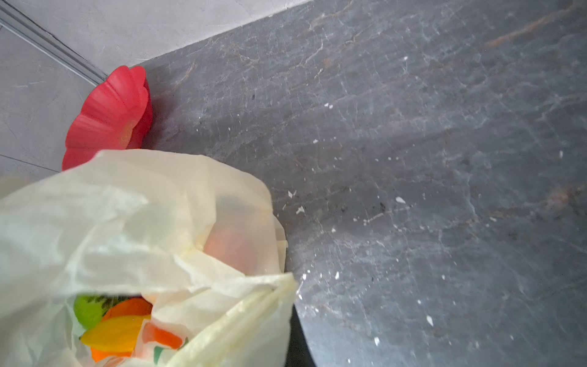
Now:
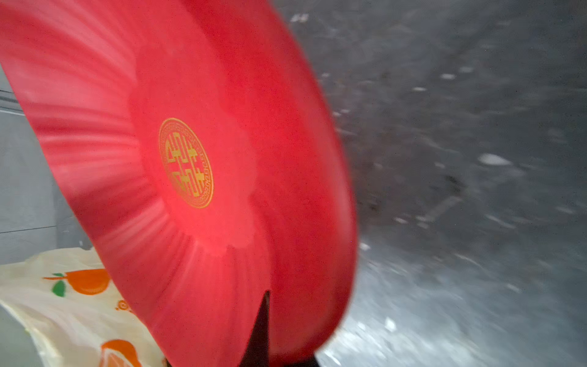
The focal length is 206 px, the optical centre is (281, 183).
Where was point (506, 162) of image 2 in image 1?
[404, 202]
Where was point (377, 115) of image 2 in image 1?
[355, 165]
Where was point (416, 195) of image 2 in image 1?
[365, 208]
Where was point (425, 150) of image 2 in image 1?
[373, 188]
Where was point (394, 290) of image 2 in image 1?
[343, 256]
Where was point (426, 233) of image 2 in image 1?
[365, 228]
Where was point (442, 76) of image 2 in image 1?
[387, 157]
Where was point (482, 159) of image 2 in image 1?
[396, 199]
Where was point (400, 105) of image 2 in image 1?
[367, 164]
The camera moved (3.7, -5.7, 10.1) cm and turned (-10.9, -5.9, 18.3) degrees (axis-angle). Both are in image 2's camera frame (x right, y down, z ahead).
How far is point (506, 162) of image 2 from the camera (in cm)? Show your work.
Match in image 1: (404, 202)
Lens distortion: small
Corrected for the turn = (404, 202) rotated by (10.9, 5.9, -18.3) degrees = (431, 116)
Parallax in x = 431 - 506 = -75 px
Pixels from centre = 431 - 281 = 150 px
Depth = (focal length * move right - pixels from centre * move ahead) / parallax = (206 * 3.7 - 150 * 10.1) / (-75) = (762.2 - 1515) / (-75) = -752.8 / (-75) = 10.0 cm
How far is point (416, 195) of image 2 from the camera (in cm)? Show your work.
Match in image 1: (365, 208)
Lens distortion: small
Corrected for the turn = (365, 208) rotated by (10.9, 5.9, -18.3) degrees = (389, 137)
Parallax in y = 137 - 195 = -58 px
Pixels from centre = 137 - 183 = -46 px
Depth = (focal length * move down - pixels from centre * move ahead) / parallax = (206 * (-5.7) - (-46) * 10.1) / (-58) = (-1174.2 - (-464.6)) / (-58) = -709.6 / (-58) = 12.2 cm
